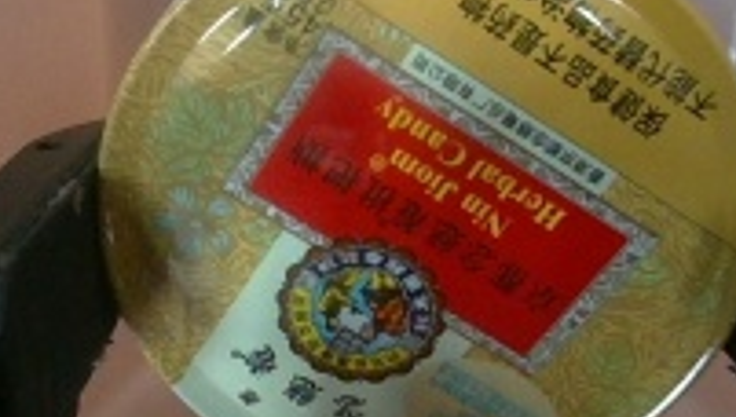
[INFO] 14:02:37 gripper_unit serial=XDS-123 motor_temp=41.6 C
- Please give distance of the red label seen at (437,177) from the spot at (477,239). (Unit: cm) Digits only.
= 0.8
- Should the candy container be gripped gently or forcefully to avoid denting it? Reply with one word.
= Gently
- Guess how far the spot at (510,162) is from the lens. (Unit: cm) Digits only.
= 8.0
- What's the range from the camera to the red label seen at (437,177) in cm? Digits only.
= 8.1
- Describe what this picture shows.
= A shiny gold tin of Nin Jiom Herbal Candy is seen upside down up close, with a dark object at the left edge.
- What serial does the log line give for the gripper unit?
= XDS-123
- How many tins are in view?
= Just one
